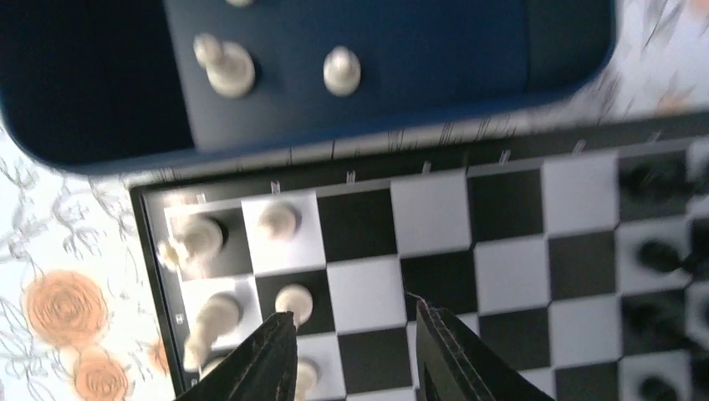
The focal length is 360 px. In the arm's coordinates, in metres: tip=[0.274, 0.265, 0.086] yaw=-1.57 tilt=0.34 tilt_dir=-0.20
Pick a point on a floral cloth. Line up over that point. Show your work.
Floral cloth: at (82, 351)
Going straight down, the gripper lands at: (355, 266)
Error right in the image ≈ -0.136 m
Error up in the image ≈ -0.048 m
Image right, in the arm's axes = (cos(yaw), sin(yaw)) = (cos(-1.57), sin(-1.57)) = (0.001, -1.000)
Image up, in the arm's axes = (-sin(yaw), cos(yaw)) = (1.000, 0.001)
Move = error right · image right + error up · image up = -0.136 · (0.001, -1.000) + (-0.048) · (1.000, 0.001) = (-0.048, 0.136) m
Goal = tip + move = (0.274, 0.265) + (-0.048, 0.136) = (0.226, 0.401) m
Length of the move = √((-0.048)² + 0.136²) = 0.144 m
Lined up before moving (within 0.02 m)? 0.144 ≥ 0.02, so no
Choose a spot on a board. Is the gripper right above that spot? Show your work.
Board: at (496, 227)
Going straight down, the gripper lands at: (355, 266)
Error right in the image ≈ 0.061 m
Error up in the image ≈ 0.016 m
Image right, in the arm's axes = (cos(yaw), sin(yaw)) = (cos(-1.57), sin(-1.57)) = (0.001, -1.000)
Image up, in the arm's axes = (-sin(yaw), cos(yaw)) = (1.000, 0.001)
Move = error right · image right + error up · image up = 0.061 · (0.001, -1.000) + 0.016 · (1.000, 0.001) = (0.016, -0.061) m
Goal = tip + move = (0.274, 0.265) + (0.016, -0.061) = (0.290, 0.204) m
Length of the move = √(0.016² + (-0.061)²) = 0.063 m
Lined up (within 0.02 m)? 0.063 ≥ 0.02, so no
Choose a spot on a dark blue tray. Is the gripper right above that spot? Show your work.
Dark blue tray: at (114, 109)
Going straight down, the gripper lands at: (355, 266)
Error right in the image ≈ -0.105 m
Error up in the image ≈ 0.069 m
Image right, in the arm's axes = (cos(yaw), sin(yaw)) = (cos(-1.57), sin(-1.57)) = (0.001, -1.000)
Image up, in the arm's axes = (-sin(yaw), cos(yaw)) = (1.000, 0.001)
Move = error right · image right + error up · image up = -0.105 · (0.001, -1.000) + 0.069 · (1.000, 0.001) = (0.069, 0.105) m
Goal = tip + move = (0.274, 0.265) + (0.069, 0.105) = (0.343, 0.370) m
Length of the move = √(0.069² + 0.105²) = 0.126 m
Lined up (within 0.02 m)? 0.126 ≥ 0.02, so no
